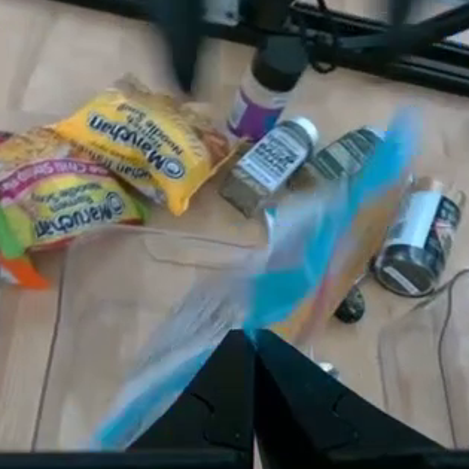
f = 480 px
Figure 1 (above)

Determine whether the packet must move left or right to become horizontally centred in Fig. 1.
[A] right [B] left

A

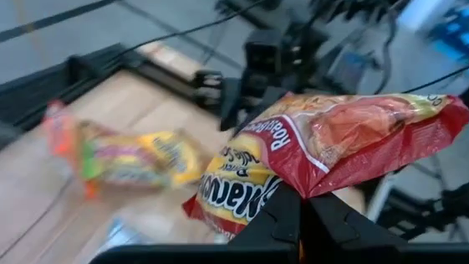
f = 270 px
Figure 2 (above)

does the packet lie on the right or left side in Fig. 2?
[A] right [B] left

A

